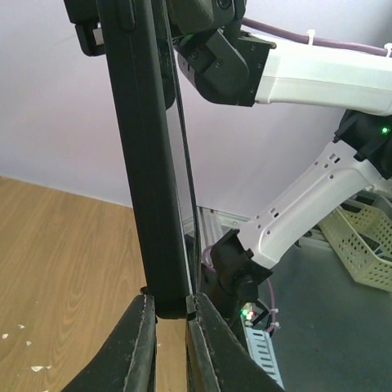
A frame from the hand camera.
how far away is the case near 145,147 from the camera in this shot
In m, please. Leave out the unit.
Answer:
0.08
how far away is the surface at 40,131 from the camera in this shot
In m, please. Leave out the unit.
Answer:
0.67
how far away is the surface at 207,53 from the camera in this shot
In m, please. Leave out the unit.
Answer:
0.26
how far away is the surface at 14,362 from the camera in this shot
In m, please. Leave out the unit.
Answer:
0.37
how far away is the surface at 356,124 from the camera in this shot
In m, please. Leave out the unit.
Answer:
0.40
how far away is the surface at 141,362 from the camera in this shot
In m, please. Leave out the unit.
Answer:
0.06
